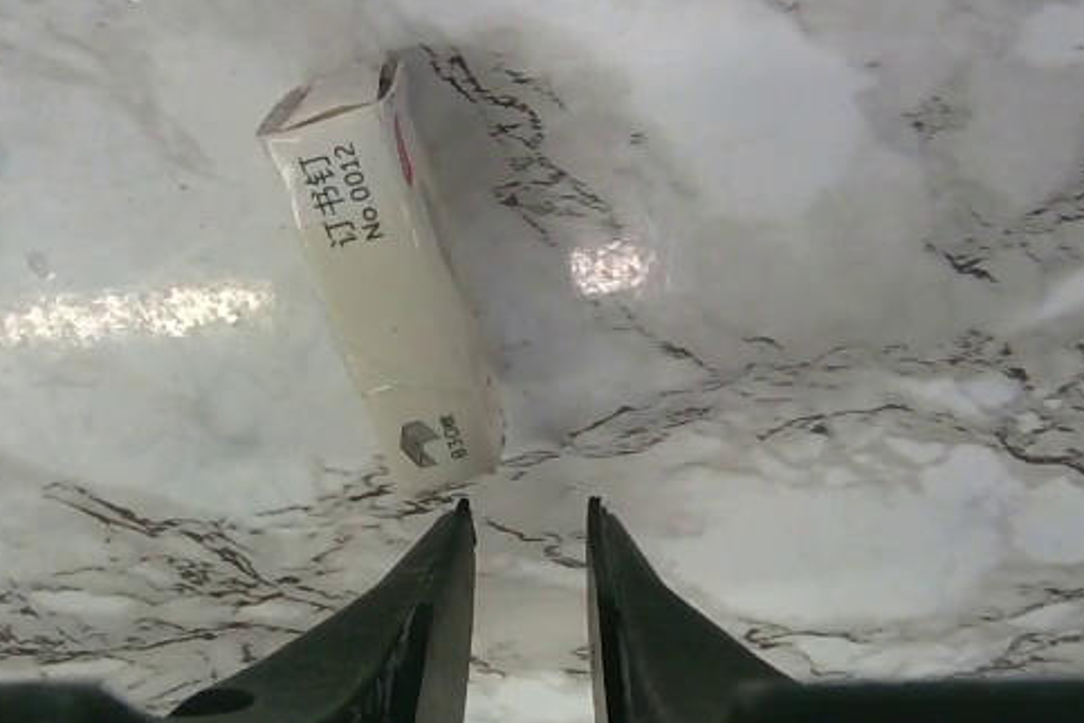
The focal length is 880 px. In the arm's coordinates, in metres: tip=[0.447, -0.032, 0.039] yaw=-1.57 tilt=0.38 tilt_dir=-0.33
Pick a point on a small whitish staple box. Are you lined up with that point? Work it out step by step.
Small whitish staple box: pixel (337, 138)
Spot straight below the gripper: (517, 459)
Gap right in the image ≈ -0.022 m
Gap up in the image ≈ 0.068 m
Image right, in the arm's axes = (cos(yaw), sin(yaw)) = (cos(-1.57), sin(-1.57)) = (0.001, -1.000)
Image up, in the arm's axes = (-sin(yaw), cos(yaw)) = (1.000, 0.001)
Move = gap right × image right + gap up × image up = -0.022 × (0.001, -1.000) + 0.068 × (1.000, 0.001) = (0.068, 0.022) m
Target = tip + move = (0.447, -0.032) + (0.068, 0.022) = (0.515, -0.010) m
Length of the move = √(0.068² + 0.022²) = 0.071 m
Lined up (within 0.02 m)? 0.071 ≥ 0.02, so no
